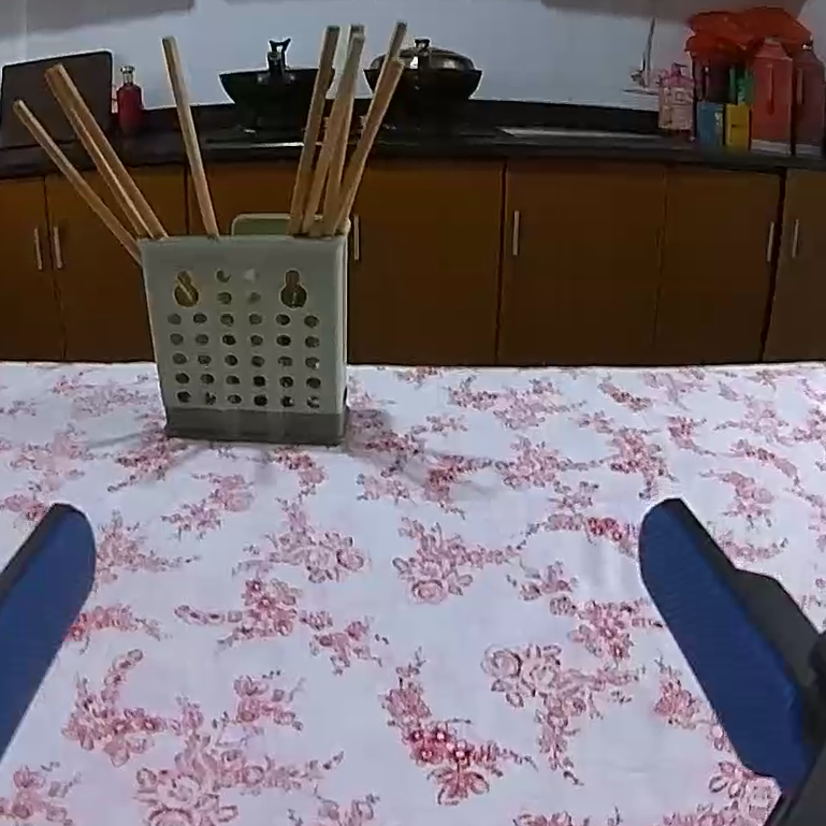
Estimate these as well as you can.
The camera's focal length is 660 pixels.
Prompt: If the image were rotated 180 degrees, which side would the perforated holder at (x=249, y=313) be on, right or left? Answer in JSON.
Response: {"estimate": "right"}

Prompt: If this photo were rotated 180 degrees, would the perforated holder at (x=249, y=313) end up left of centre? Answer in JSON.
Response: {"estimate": "no"}

